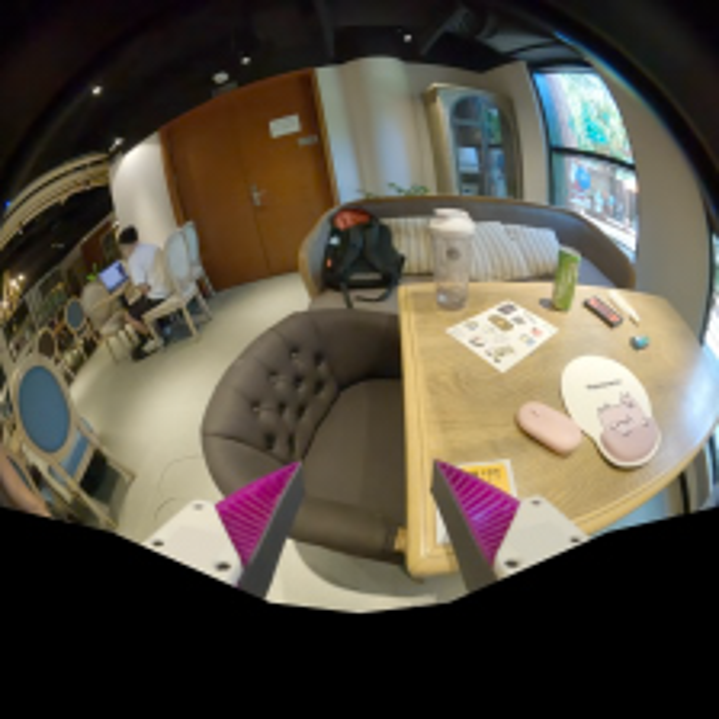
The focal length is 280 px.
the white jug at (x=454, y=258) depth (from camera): 51.0 centimetres
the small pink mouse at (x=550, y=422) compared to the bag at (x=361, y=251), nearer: The small pink mouse
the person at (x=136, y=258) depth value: 172.5 centimetres
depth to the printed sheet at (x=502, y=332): 50.4 centimetres
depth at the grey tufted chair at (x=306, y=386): 73.0 centimetres
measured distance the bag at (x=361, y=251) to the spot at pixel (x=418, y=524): 123.1 centimetres
